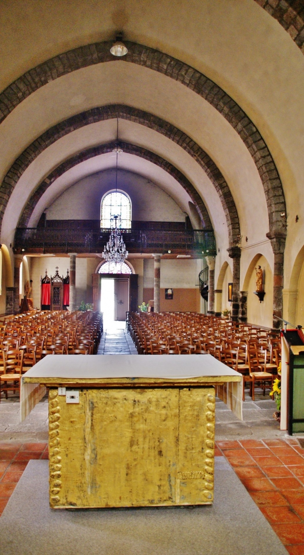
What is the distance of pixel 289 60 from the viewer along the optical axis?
9961 millimetres

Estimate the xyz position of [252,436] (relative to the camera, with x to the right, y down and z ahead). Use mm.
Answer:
(1283, 2021, 4789)

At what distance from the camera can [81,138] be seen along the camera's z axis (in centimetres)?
2103

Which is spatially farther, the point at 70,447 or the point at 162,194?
the point at 162,194

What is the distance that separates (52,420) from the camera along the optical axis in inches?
117

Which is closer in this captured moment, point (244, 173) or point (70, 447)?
point (70, 447)

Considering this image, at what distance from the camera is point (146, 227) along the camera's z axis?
27062 millimetres

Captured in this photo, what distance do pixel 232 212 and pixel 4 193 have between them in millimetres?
10898

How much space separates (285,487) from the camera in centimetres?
354

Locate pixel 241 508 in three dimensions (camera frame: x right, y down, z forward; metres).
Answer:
(0.74, 1.92, 3.13)

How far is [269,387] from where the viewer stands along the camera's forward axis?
7180 mm

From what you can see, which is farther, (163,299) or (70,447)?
(163,299)

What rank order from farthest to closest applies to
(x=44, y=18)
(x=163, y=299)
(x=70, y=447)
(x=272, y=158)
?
(x=163, y=299)
(x=272, y=158)
(x=44, y=18)
(x=70, y=447)

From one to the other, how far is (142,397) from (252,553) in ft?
4.20

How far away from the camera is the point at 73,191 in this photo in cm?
2694

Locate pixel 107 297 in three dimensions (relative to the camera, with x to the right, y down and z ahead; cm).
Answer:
(-336, 151, 2856)

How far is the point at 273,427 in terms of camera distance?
5.04m

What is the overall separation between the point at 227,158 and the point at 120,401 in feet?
50.9

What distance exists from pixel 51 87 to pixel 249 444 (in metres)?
14.8

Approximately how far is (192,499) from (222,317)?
17234 millimetres

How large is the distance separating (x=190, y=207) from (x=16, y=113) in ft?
41.8

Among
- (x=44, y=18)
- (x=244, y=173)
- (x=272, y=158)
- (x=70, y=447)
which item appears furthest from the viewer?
(x=244, y=173)

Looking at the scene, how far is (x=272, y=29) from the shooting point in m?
9.77
